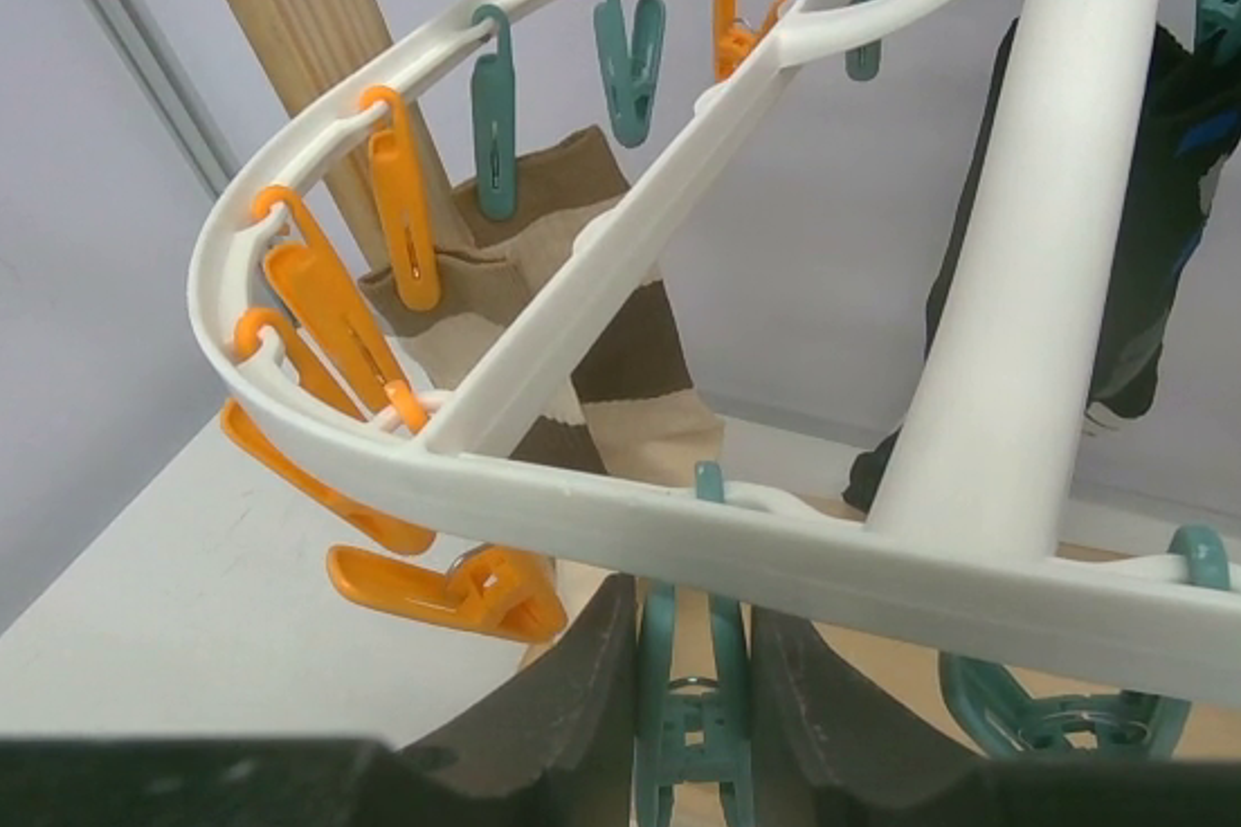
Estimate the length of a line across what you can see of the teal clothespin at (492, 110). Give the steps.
True size ≈ 6.7 cm
Endpoints: (490, 5), (495, 218)
Size in the image = sqrt((495 - 490)^2 + (218 - 5)^2) = 213 px
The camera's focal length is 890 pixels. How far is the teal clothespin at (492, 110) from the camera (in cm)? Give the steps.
Distance from the camera = focal length * true size / size in the image = 890 * 6.7 / 213 = 28.0 cm
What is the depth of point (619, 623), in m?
0.122
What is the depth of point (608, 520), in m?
0.127
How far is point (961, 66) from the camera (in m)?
0.482
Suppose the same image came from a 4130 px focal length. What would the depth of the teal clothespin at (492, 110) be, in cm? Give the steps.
Distance from the camera = focal length * true size / size in the image = 4130 * 6.7 / 213 = 129.9 cm
